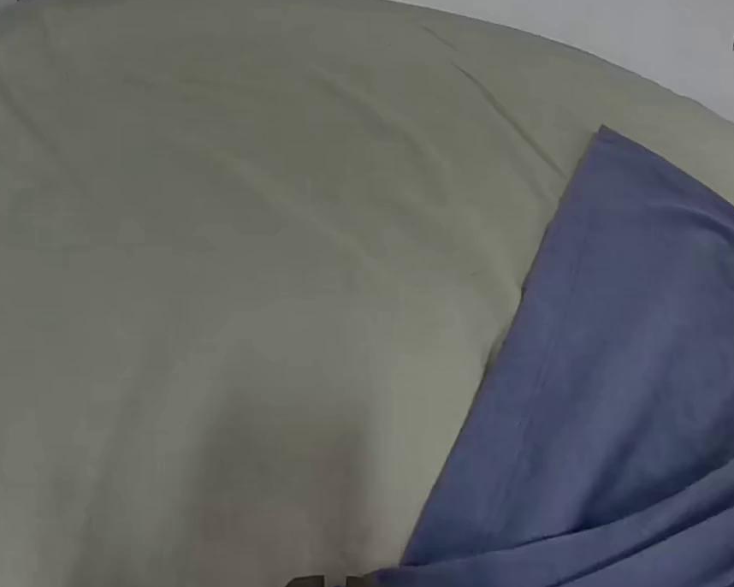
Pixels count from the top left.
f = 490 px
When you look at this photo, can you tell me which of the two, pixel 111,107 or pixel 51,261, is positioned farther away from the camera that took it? It would be pixel 111,107.
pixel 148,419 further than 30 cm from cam No.
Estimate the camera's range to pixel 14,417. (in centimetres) I'd say 12.6 cm.
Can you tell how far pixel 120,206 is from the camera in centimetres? Its depth is about 20.4 cm.
